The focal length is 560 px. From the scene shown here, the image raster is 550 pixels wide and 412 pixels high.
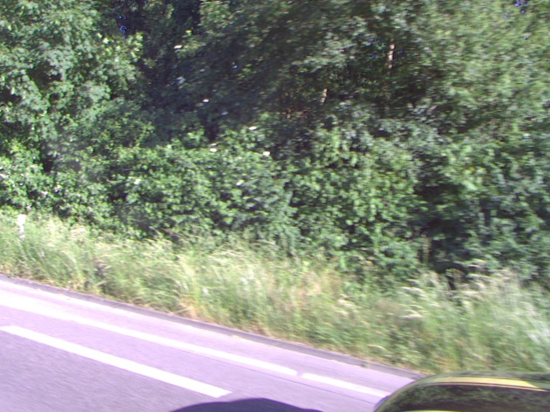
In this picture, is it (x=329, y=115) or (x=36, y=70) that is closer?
(x=329, y=115)

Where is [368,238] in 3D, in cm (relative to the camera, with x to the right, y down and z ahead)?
(182, 65, 1160)

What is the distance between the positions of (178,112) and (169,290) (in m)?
6.09

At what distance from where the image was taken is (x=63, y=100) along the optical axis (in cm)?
1457

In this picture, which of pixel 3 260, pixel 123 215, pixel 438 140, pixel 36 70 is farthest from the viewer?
pixel 36 70

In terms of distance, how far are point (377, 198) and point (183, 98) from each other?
5623 millimetres

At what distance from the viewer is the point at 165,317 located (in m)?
9.00

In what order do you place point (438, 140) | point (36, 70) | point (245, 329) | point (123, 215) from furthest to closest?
point (36, 70), point (123, 215), point (438, 140), point (245, 329)

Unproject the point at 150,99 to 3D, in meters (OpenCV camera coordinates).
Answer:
(-3.84, -3.15, 16.96)

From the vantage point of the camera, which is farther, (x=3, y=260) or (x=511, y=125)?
(x=511, y=125)

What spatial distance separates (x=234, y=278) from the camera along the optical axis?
29.2 feet

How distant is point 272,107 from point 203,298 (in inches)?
205

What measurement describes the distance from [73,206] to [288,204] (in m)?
5.42

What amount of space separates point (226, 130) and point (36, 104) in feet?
16.6

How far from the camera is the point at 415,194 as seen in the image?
12658mm

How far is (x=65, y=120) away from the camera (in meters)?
14.2

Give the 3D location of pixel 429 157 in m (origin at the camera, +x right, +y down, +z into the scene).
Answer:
(2.97, -0.91, 11.60)

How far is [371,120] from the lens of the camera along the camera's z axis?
12232 mm

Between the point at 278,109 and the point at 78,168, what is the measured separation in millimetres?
5514

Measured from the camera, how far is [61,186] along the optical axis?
13.5m

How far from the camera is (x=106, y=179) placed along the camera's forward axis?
1378 centimetres

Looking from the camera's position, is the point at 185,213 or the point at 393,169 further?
the point at 185,213

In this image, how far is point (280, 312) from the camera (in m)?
8.58
